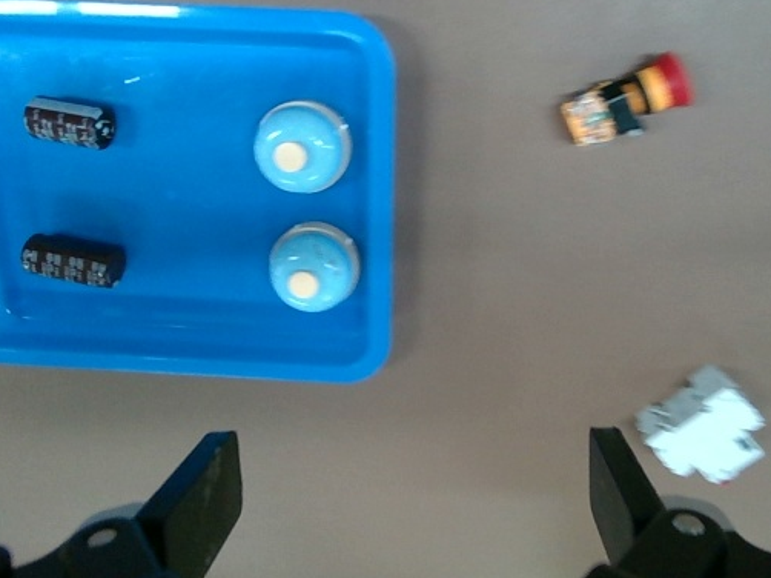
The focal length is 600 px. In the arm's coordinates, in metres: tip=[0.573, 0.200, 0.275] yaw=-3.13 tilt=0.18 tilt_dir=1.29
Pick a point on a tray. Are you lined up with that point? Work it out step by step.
Tray: at (375, 37)
Going straight down, the gripper lands at: (454, 196)
Error right in the image: about -0.046 m
Error up in the image: about 0.110 m
Image right, in the arm's axes = (cos(yaw), sin(yaw)) = (cos(-3.13), sin(-3.13)) = (-1.000, -0.012)
Image up, in the arm's axes = (-sin(yaw), cos(yaw)) = (0.012, -1.000)
Move = error right * image right + error up * image up = -0.046 * (-1.000, -0.012) + 0.110 * (0.012, -1.000) = (0.047, -0.109) m
New position = tip + move = (0.573, 0.200) + (0.047, -0.109) = (0.620, 0.091) m
Length of the move = sqrt(0.047^2 + (-0.109)^2) = 0.119 m
Lined up (within 0.02 m)? 0.119 >= 0.02, so no
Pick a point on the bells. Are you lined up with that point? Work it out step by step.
Bells: at (301, 146)
Going straight down, the gripper lands at: (454, 196)
Error right in the image: about -0.095 m
Error up in the image: about 0.043 m
Image right, in the arm's axes = (cos(yaw), sin(yaw)) = (cos(-3.13), sin(-3.13)) = (-1.000, -0.012)
Image up, in the arm's axes = (-sin(yaw), cos(yaw)) = (0.012, -1.000)
Move = error right * image right + error up * image up = -0.095 * (-1.000, -0.012) + 0.043 * (0.012, -1.000) = (0.096, -0.042) m
New position = tip + move = (0.573, 0.200) + (0.096, -0.042) = (0.669, 0.158) m
Length of the move = sqrt(0.096^2 + (-0.042)^2) = 0.105 m
Lined up (within 0.02 m)? 0.105 >= 0.02, so no
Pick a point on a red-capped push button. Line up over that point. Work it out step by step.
Red-capped push button: at (627, 105)
Going straight down, the gripper lands at: (454, 196)
Error right in the image: about 0.112 m
Error up in the image: about 0.067 m
Image right, in the arm's axes = (cos(yaw), sin(yaw)) = (cos(-3.13), sin(-3.13)) = (-1.000, -0.012)
Image up, in the arm's axes = (-sin(yaw), cos(yaw)) = (0.012, -1.000)
Move = error right * image right + error up * image up = 0.112 * (-1.000, -0.012) + 0.067 * (0.012, -1.000) = (-0.111, -0.068) m
New position = tip + move = (0.573, 0.200) + (-0.111, -0.068) = (0.462, 0.132) m
Length of the move = sqrt((-0.111)^2 + (-0.068)^2) = 0.130 m
Lined up already (within 0.02 m)? 0.130 >= 0.02, so no
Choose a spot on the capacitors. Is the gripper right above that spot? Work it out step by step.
Capacitors: at (69, 125)
Going straight down, the gripper lands at: (454, 196)
Error right in the image: about -0.252 m
Error up in the image: about 0.057 m
Image right, in the arm's axes = (cos(yaw), sin(yaw)) = (cos(-3.13), sin(-3.13)) = (-1.000, -0.012)
Image up, in the arm's axes = (-sin(yaw), cos(yaw)) = (0.012, -1.000)
Move = error right * image right + error up * image up = -0.252 * (-1.000, -0.012) + 0.057 * (0.012, -1.000) = (0.253, -0.054) m
New position = tip + move = (0.573, 0.200) + (0.253, -0.054) = (0.826, 0.146) m
Length of the move = sqrt(0.253^2 + (-0.054)^2) = 0.259 m
Lined up (within 0.02 m)? 0.259 >= 0.02, so no
